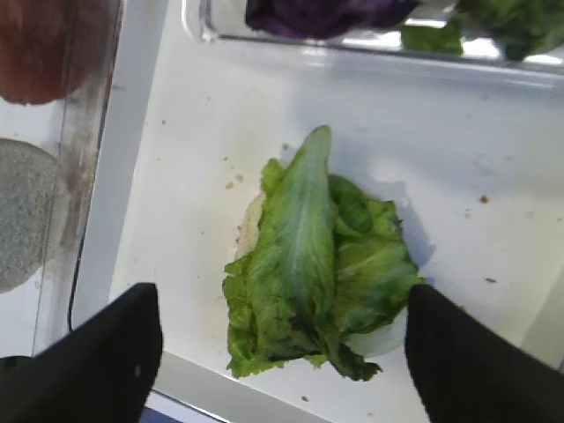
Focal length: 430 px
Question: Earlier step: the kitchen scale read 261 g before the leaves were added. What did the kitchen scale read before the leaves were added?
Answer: 261 g

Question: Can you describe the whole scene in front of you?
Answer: I'm looking down at a white surface with a pile of green leaves on top of something pale, and small crumbs scattered around. Along the top is a clear-sided container with purple and green leafy pieces, and on the left are a reddish item and a round greyish one. Two dark, blurry shapes, probably my gripper's fingers, show at the lower left and lower right.

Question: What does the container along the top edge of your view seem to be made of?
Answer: It seems to be made of clear plastic.

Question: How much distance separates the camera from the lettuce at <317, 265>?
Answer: 19.7 cm

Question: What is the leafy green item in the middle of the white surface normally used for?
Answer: Eating, as in sandwiches or salads

